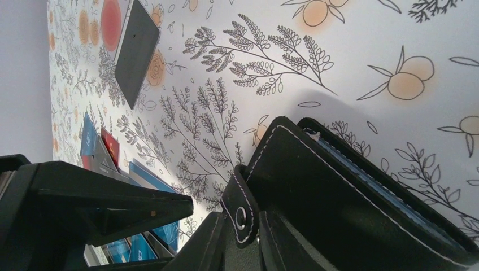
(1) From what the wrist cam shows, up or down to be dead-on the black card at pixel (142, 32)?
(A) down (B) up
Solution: B
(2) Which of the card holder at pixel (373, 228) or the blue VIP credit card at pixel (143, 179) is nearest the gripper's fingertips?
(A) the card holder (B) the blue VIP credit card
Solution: A
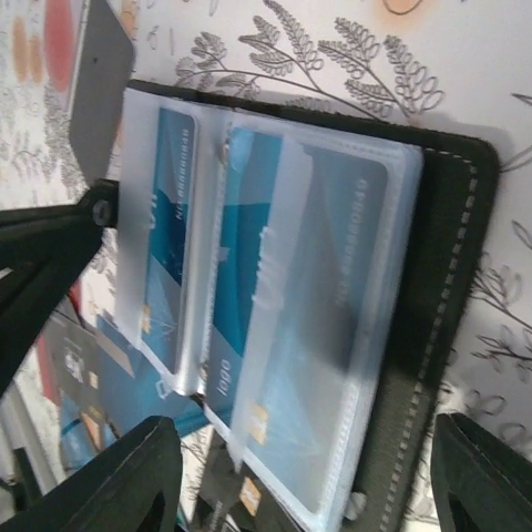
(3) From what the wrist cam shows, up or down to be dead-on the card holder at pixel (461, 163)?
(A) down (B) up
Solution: B
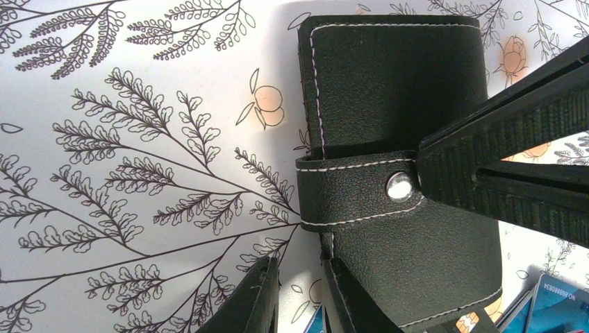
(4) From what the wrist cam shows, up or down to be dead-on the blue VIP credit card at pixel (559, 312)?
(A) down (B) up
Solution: A
